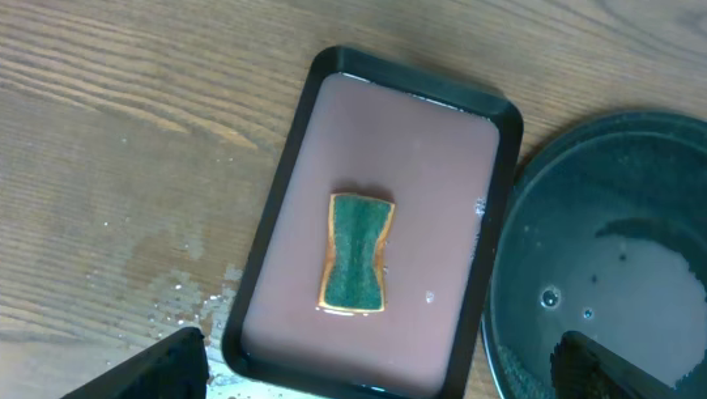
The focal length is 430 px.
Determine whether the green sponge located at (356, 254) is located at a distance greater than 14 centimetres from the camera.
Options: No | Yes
Yes
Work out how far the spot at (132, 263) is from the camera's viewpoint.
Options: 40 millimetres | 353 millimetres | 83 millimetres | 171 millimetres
353 millimetres
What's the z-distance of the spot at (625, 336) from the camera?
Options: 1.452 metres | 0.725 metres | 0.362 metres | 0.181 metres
0.362 metres
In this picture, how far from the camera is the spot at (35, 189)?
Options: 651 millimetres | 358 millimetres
358 millimetres
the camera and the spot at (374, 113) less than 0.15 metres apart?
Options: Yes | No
No
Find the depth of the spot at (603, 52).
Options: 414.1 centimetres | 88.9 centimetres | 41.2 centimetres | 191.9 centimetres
41.2 centimetres
